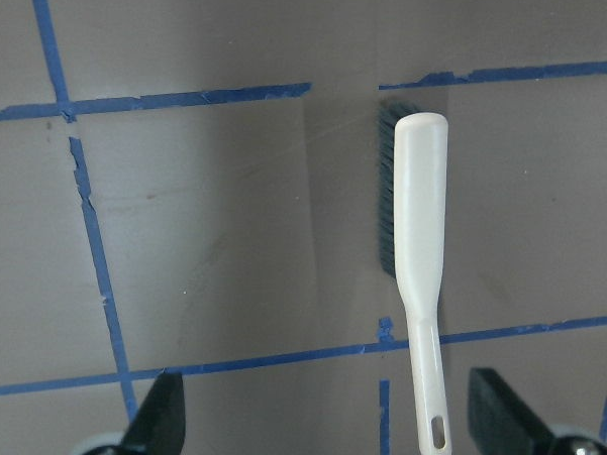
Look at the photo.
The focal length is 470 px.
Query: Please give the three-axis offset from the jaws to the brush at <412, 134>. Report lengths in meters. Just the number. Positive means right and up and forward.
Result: [0.074, 0.094, 0.177]
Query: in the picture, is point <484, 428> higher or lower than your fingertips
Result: lower
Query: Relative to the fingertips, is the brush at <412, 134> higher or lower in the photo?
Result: higher
